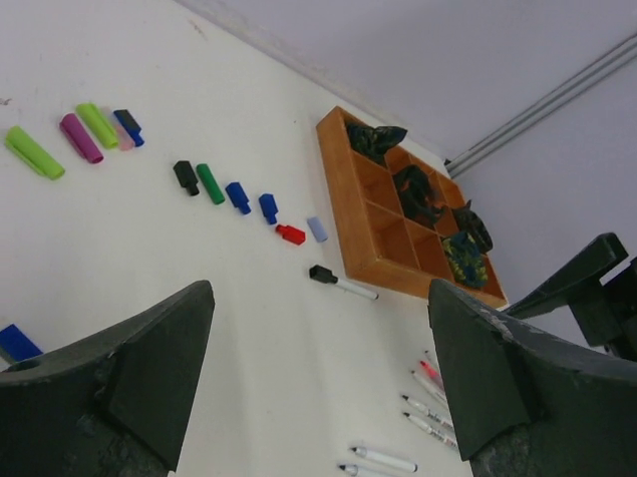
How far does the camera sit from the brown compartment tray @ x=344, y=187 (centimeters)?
about 50.9 cm
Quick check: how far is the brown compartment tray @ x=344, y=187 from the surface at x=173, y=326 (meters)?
about 0.418 m
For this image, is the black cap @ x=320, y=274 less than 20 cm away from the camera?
no
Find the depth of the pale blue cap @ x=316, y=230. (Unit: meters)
about 0.460 m
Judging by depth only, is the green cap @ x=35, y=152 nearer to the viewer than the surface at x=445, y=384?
no
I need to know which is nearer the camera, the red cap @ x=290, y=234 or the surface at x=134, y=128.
the surface at x=134, y=128
